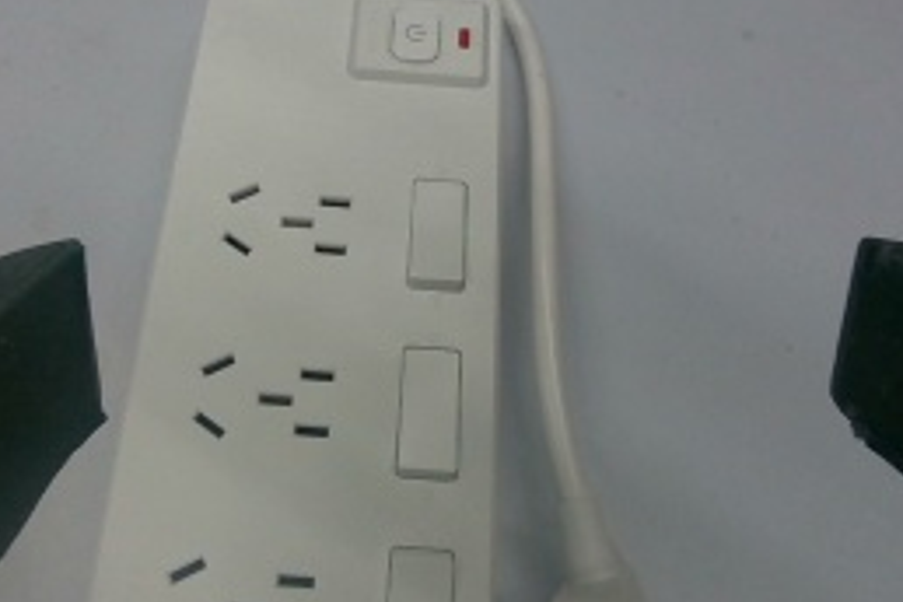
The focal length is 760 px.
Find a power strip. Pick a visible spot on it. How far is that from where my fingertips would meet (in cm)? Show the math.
Where the fingertips would meet: at (450, 274), depth ≈ 11.2 cm
Power strip: at (302, 519), depth ≈ 16.6 cm
Ahead = object depth − fingertip depth = 16.6 − 11.2 = 5.4 cm
Right of the fingertips ≈ -2.8 cm
Down from the fingertips ≈ 5.8 cm
Total distance = √(ahead² + right² + down²) = √(5.4² + (-2.8)² + 5.8²) = 8.4 cm
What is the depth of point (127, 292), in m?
0.210
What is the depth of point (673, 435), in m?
0.201
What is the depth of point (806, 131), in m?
0.241
